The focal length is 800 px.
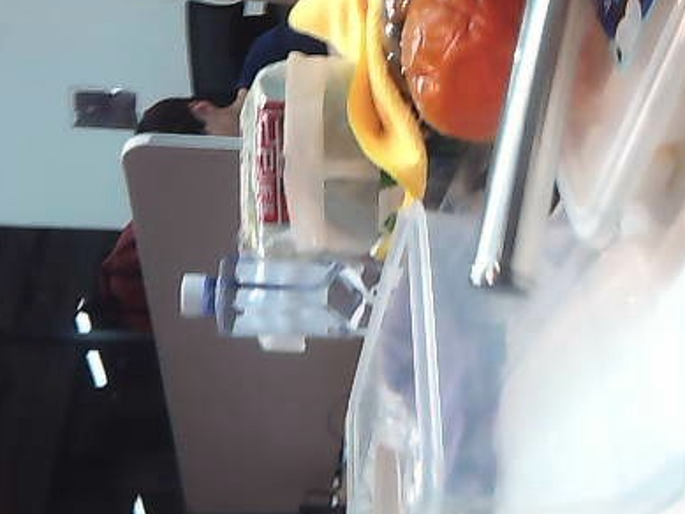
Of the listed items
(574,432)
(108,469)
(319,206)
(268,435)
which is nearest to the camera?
(574,432)

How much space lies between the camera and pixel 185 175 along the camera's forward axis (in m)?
0.962

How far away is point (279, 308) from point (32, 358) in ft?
12.127

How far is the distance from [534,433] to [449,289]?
15.0cm

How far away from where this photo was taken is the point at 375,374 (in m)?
0.572

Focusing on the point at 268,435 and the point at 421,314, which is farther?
the point at 268,435

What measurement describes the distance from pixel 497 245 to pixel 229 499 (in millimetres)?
1690

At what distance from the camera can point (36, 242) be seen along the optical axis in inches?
151.96

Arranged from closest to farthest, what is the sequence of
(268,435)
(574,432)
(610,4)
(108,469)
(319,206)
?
(610,4) → (574,432) → (319,206) → (268,435) → (108,469)

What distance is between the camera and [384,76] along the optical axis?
0.426 m

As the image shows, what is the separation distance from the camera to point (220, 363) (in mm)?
1308

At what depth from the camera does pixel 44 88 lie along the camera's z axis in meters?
2.517

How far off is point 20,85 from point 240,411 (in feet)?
5.046

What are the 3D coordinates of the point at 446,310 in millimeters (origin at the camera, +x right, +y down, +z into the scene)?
(49, 25, 375)

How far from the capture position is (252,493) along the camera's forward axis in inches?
69.79

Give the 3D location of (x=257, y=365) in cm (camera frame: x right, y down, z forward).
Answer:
(-13.8, 17.8, 132.2)

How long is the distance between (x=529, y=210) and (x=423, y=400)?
162 millimetres

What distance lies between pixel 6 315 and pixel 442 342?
3911 millimetres

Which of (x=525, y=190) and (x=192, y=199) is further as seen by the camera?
(x=192, y=199)

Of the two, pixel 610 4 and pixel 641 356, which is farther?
pixel 641 356

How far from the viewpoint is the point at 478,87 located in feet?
1.027

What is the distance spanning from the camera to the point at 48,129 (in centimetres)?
256.4

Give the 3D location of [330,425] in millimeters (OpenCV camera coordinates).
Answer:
(-23, 322, 1532)
